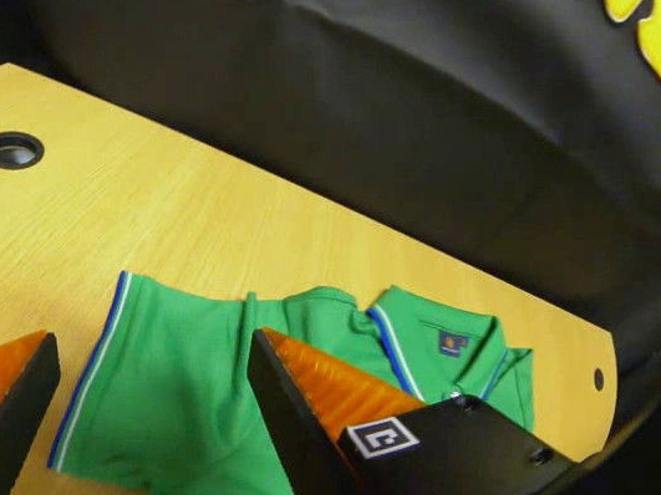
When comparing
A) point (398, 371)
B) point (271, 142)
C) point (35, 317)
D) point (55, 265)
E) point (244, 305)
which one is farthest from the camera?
point (271, 142)

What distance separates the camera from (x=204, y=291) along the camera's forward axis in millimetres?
240

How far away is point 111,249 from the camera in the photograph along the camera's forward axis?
0.22 m

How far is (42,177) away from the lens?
22.2cm

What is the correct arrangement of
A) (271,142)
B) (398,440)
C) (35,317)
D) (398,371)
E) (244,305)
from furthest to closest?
(271,142), (398,371), (244,305), (35,317), (398,440)

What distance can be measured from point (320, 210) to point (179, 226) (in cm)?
14.4

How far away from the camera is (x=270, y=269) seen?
28.5 cm

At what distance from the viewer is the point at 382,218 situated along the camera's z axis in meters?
0.41

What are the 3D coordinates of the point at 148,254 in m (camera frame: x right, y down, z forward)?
(-0.115, 0.007, 0.235)

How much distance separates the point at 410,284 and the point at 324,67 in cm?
22.3

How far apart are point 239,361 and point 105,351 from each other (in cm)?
7.5

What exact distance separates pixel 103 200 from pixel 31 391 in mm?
191

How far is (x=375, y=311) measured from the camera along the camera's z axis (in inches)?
12.07

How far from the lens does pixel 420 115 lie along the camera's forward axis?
332 millimetres

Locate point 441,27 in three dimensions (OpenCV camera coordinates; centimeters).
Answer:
(11.2, -18.9, 27.9)

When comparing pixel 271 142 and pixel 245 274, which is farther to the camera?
pixel 271 142

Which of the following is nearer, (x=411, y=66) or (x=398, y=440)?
(x=398, y=440)

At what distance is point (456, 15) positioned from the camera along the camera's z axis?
10.71 inches

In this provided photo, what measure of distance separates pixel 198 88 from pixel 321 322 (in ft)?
0.83

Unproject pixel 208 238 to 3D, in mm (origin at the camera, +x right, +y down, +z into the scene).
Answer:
(-87, -7, 274)

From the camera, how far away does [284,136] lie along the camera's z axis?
354 mm

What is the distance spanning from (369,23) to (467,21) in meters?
0.09

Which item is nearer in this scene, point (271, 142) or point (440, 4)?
point (440, 4)
